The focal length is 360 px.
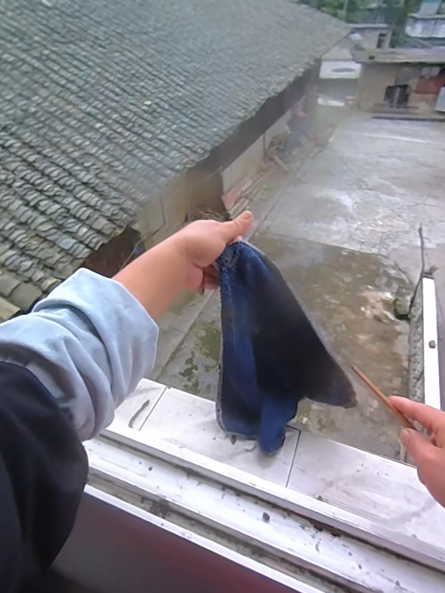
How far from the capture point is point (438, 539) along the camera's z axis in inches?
14.95

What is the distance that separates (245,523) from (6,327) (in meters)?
0.293

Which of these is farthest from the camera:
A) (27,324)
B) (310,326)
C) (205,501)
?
(310,326)

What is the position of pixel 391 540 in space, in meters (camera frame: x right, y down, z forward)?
(0.163, 0.236, 0.348)

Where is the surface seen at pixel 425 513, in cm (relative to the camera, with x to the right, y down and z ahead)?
(22.5, 24.0, 39.8)

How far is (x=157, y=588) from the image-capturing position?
116.7 centimetres

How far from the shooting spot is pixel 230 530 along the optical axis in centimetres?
35.6

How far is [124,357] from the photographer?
309 millimetres

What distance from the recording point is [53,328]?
27.0cm

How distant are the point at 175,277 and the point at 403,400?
0.270 metres

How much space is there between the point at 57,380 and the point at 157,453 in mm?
198

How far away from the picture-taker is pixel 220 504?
0.385 meters

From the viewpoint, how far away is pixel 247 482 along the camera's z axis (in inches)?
15.16

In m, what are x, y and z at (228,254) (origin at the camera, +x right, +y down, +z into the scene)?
(0.007, -0.049, 0.423)

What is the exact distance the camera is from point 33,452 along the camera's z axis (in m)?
0.223

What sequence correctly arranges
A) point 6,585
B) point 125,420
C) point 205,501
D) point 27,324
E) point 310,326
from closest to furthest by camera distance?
point 6,585 < point 27,324 < point 205,501 < point 310,326 < point 125,420

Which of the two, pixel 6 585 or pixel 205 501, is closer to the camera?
pixel 6 585

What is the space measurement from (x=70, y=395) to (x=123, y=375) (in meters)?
0.051

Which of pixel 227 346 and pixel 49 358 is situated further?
pixel 227 346

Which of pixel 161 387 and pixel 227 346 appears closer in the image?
pixel 227 346

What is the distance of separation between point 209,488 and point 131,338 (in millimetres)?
210

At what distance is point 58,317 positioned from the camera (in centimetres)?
28.3

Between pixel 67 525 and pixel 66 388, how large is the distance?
3.56 inches
